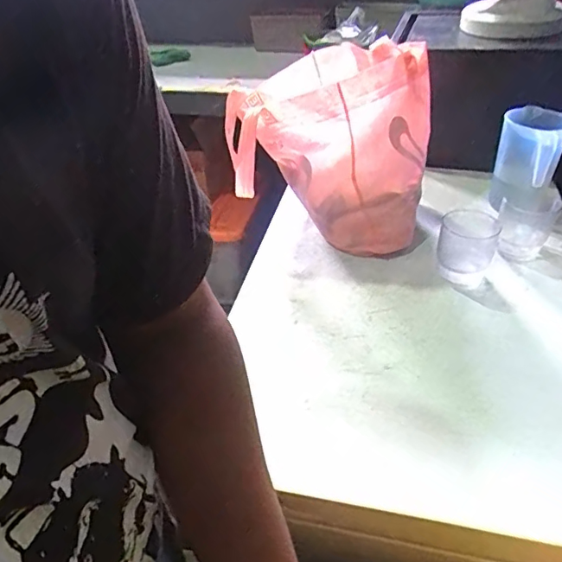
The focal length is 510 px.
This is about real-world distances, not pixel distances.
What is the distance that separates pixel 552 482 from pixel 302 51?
1.673m

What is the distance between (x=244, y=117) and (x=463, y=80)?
1.941ft

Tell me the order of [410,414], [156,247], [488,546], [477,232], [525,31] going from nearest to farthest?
[156,247], [488,546], [410,414], [477,232], [525,31]

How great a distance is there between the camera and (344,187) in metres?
0.852

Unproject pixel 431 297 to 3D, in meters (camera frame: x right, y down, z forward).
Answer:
(0.227, 0.025, 0.774)

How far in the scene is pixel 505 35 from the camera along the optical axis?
1129 mm

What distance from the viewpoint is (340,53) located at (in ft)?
3.021

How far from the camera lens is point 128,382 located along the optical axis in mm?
358

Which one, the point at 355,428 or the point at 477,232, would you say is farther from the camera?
the point at 477,232

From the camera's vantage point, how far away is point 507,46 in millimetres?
1087

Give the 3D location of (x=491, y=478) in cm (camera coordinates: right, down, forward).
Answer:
(22.2, 20.8, 54.1)

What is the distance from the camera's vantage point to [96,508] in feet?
0.950

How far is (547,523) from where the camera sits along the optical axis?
1.642ft

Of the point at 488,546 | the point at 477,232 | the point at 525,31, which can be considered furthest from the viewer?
the point at 525,31

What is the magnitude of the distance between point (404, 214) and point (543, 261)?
244mm

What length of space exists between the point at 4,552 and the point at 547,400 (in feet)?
1.939

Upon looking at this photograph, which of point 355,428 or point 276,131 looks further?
point 276,131

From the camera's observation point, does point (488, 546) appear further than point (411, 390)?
No

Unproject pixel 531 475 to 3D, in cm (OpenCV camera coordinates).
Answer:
(26.3, 20.4, 54.1)

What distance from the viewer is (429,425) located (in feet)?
1.933

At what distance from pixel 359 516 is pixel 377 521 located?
19mm

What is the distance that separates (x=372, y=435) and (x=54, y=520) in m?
0.407

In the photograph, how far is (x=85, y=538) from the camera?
280 mm
